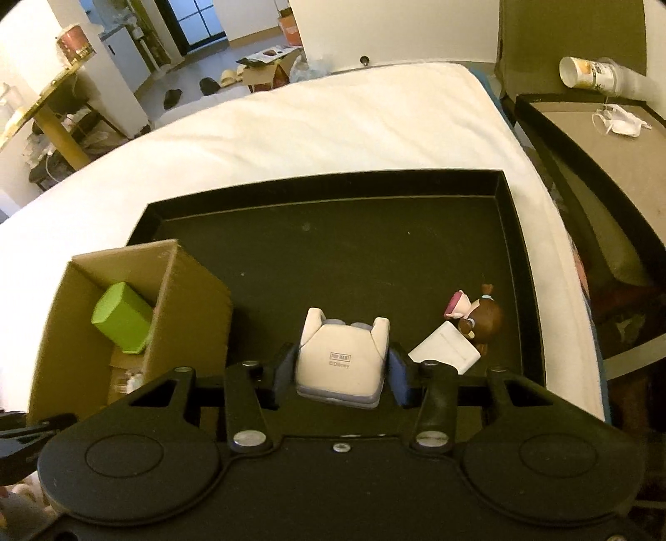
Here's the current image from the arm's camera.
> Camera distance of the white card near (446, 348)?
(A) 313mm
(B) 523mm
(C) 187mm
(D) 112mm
C
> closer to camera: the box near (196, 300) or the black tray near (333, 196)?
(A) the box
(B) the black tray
A
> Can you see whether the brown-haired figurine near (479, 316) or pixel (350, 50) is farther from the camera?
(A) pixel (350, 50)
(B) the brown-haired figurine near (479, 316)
A
